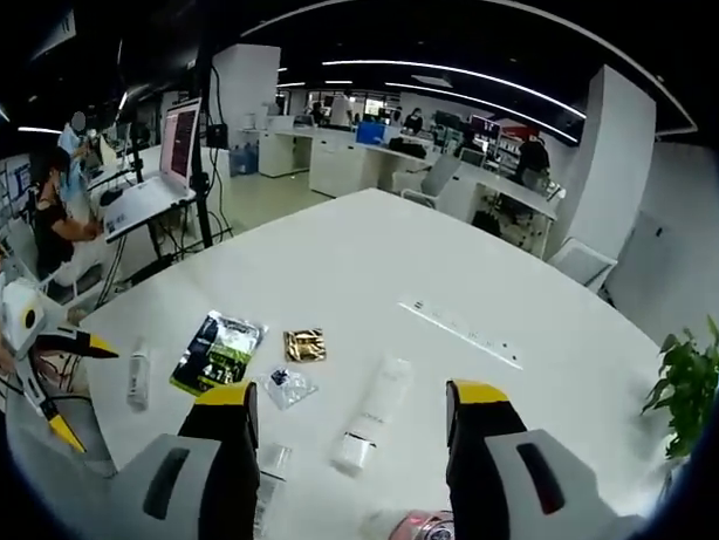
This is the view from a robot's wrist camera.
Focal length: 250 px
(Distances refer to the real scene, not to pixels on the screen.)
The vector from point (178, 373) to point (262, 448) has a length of 17.6 centimetres.
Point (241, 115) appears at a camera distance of 342.3 centimetres.
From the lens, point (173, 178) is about 52.4 centimetres away.
